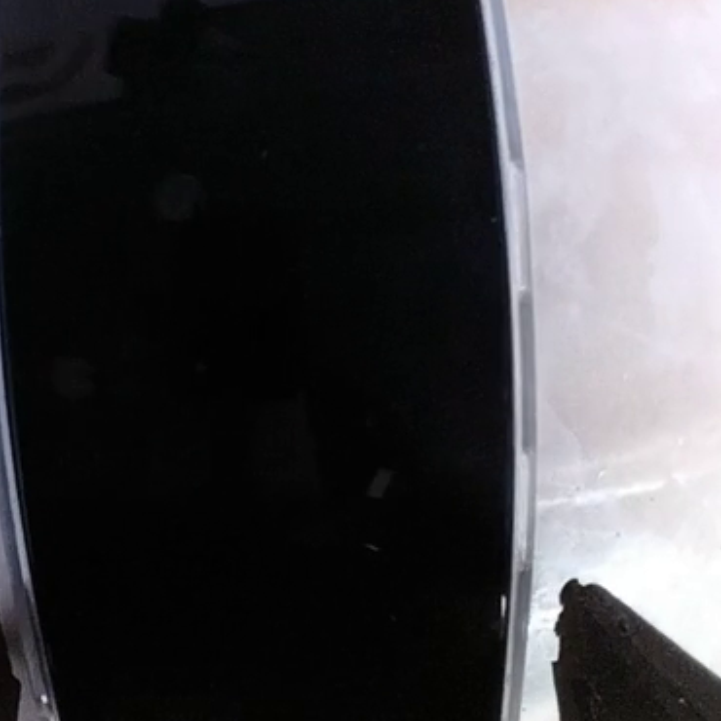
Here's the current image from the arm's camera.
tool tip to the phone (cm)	5
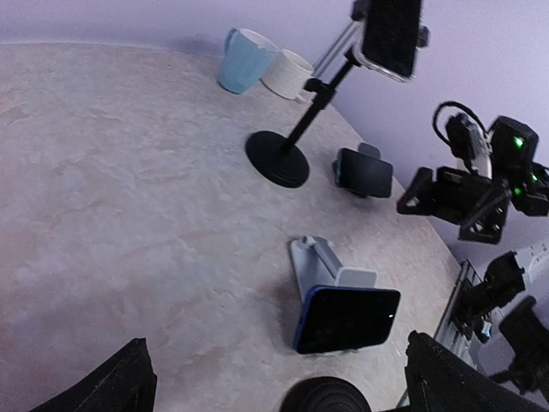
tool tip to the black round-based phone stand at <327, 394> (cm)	21
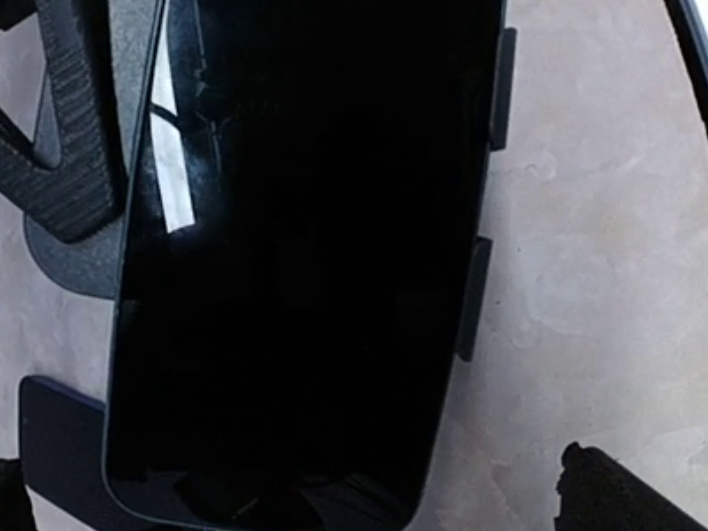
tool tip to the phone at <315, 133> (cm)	7
